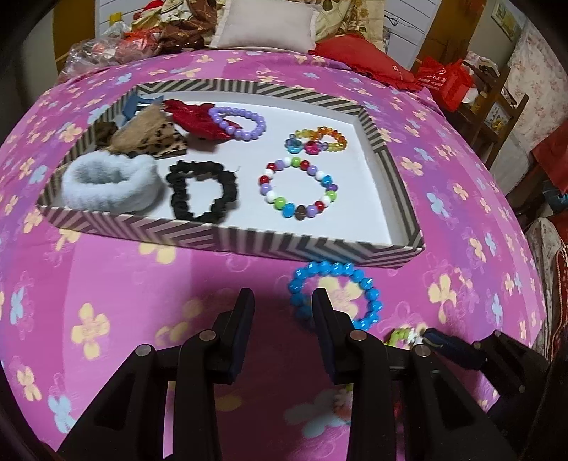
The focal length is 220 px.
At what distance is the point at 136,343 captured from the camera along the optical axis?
0.343 ft

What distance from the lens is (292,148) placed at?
0.212 metres

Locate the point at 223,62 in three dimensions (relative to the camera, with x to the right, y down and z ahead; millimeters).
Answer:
(-128, -368, 335)

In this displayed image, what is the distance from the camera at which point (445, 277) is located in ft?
0.572

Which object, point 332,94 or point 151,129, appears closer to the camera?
point 151,129

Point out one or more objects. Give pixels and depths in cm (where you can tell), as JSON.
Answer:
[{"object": "red bow", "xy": [195, 114]}, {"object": "blue bead bracelet", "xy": [371, 300]}, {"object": "striped tray", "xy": [227, 234], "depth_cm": 12.1}, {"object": "red bag", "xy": [451, 82]}, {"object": "white fluffy scrunchie", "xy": [107, 182]}, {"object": "black scrunchie", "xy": [202, 189], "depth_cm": 17.0}]

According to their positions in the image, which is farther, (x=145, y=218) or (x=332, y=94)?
(x=332, y=94)

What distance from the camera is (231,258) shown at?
14.8cm

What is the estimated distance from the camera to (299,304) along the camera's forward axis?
0.138 m

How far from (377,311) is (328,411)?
0.081 m

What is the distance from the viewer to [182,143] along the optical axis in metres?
0.185

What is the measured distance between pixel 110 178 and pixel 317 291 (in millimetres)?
162

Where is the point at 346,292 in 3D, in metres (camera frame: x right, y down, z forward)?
(0.045, 0.039, 0.151)

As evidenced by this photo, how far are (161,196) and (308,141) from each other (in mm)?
161

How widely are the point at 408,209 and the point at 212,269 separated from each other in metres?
0.160

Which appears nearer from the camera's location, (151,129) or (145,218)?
(145,218)

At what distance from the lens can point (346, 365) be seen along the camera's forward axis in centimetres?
6.4

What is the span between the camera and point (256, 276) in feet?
0.475
